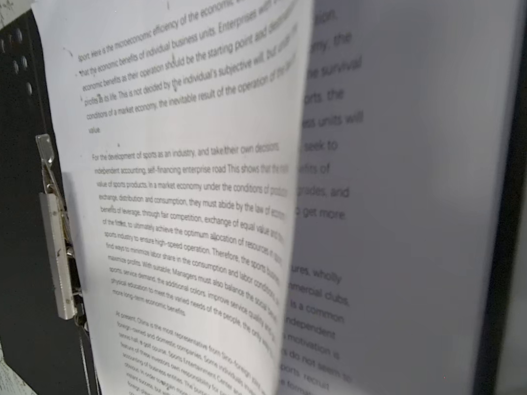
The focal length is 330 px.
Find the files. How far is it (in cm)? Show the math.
Position in the image: (390, 243)
Opposite edges: (295, 240), (491, 258)
Span in the image = √((491 − 295)² + (258 − 240)²) = 197 px
Actual span ≈ 5.5 cm
Distance = focal length × actual span / span in the image = 330 × 5.5 / 197 = 9.2 cm
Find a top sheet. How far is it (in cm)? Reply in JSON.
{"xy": [182, 203], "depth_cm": 14.3}
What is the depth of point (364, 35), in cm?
8.7
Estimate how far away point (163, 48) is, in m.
0.131
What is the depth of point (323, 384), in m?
0.117
